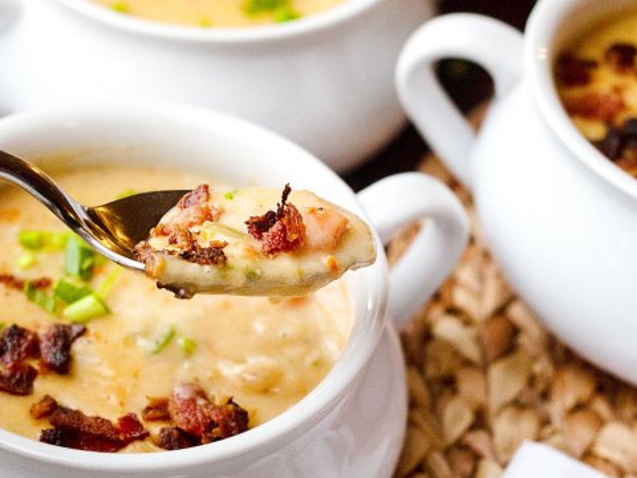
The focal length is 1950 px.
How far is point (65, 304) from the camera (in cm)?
49.9
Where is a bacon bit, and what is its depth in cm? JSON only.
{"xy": [92, 430], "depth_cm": 46.7}
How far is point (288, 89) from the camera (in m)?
0.589
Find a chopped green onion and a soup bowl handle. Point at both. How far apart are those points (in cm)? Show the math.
Chopped green onion: pixel (85, 308), depth ≈ 49.5 cm
Soup bowl handle: pixel (427, 85), depth ≈ 57.4 cm
Difference in the image plane ≈ 11.5 cm
Depth difference = 57.4 - 49.5 = 7.9 cm
Total distance = √(difference in the image plane² + depth difference²) = √(11.5² + 7.9²) = 14.0 cm
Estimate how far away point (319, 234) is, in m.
0.452
